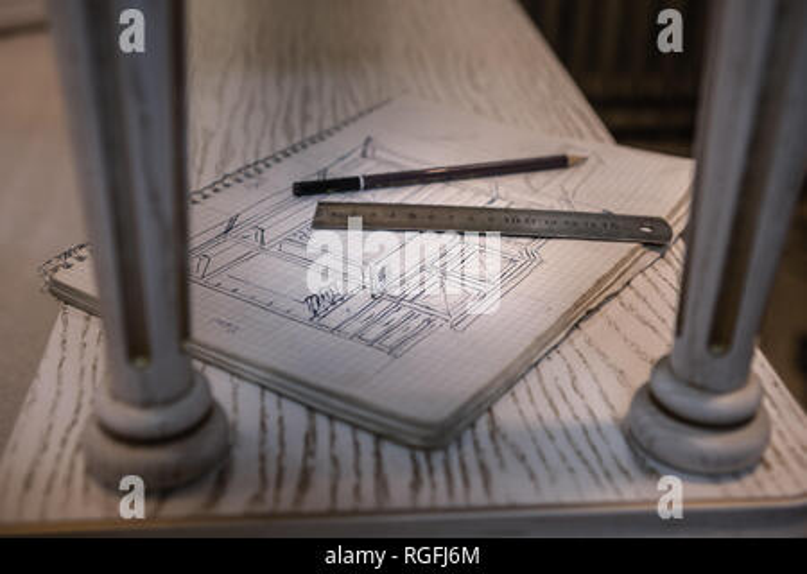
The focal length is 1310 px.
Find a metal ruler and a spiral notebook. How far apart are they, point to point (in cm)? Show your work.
Metal ruler: pixel (494, 223), depth: about 65.2 cm
Spiral notebook: pixel (436, 286), depth: about 60.7 cm
Difference across the image: about 4.3 cm
Depth difference = 65.2 - 60.7 = 4.5 cm
Distance = sqrt(difference across the image^2 + depth difference^2) = sqrt(4.3^2 + 4.5^2) = 6.2 cm
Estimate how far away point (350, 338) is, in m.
0.568
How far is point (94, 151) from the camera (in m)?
0.444
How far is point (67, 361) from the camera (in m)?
0.568
